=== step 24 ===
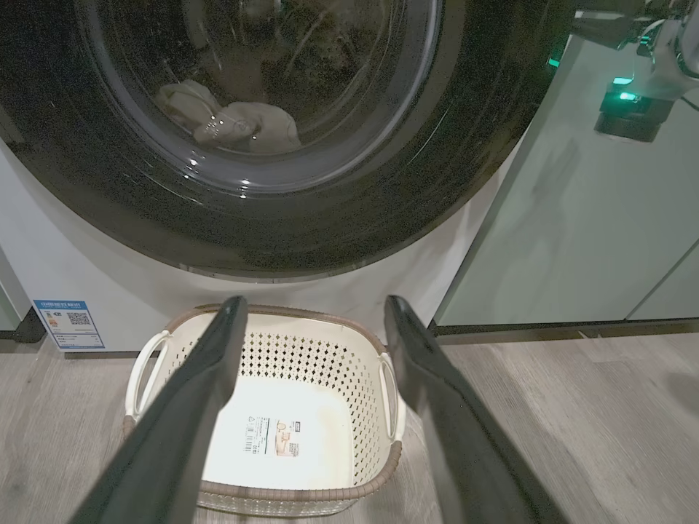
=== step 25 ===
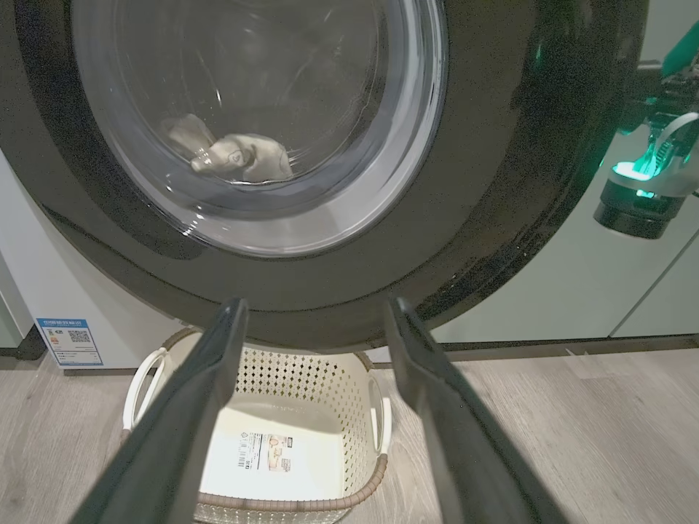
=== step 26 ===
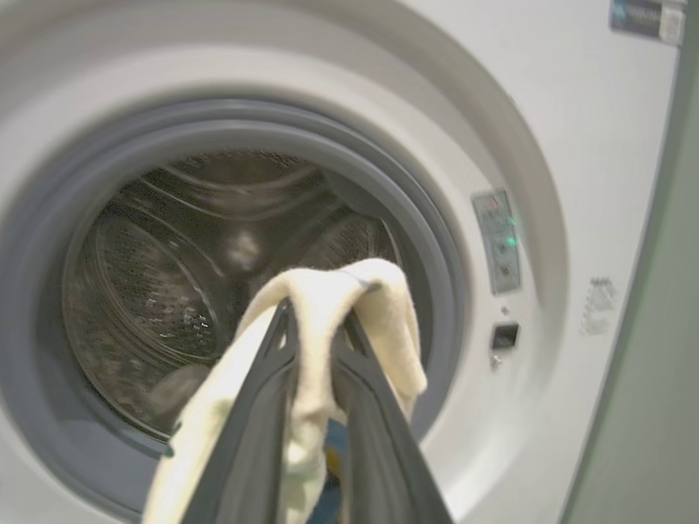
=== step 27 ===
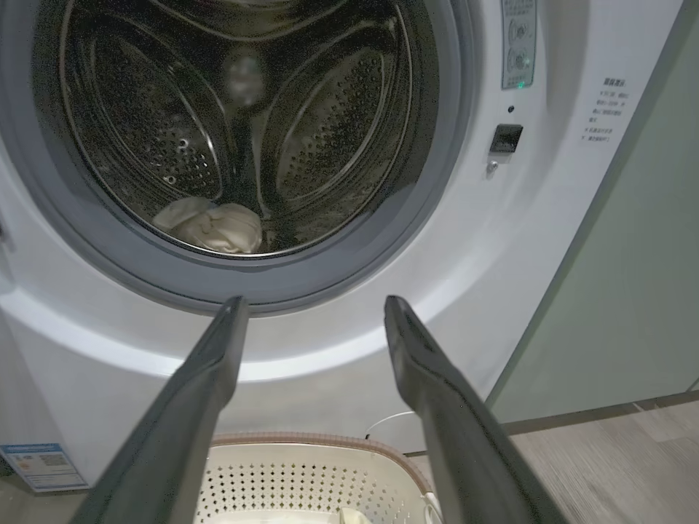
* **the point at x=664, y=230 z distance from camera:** 36 cm
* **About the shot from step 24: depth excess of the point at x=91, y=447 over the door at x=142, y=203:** 10 cm
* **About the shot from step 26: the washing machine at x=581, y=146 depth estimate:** 24 cm
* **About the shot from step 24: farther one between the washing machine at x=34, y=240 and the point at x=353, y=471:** The point at x=353, y=471
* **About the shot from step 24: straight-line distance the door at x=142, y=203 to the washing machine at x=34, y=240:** 15 cm
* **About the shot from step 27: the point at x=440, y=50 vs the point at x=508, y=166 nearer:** The point at x=440, y=50
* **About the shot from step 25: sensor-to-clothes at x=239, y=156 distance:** 43 cm
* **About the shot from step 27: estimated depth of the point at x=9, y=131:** 20 cm
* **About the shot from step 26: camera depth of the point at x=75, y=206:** 20 cm
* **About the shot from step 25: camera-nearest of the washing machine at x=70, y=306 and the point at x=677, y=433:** The washing machine at x=70, y=306
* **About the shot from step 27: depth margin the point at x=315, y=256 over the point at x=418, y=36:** 11 cm
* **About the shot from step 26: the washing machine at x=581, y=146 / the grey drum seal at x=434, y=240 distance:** 11 cm
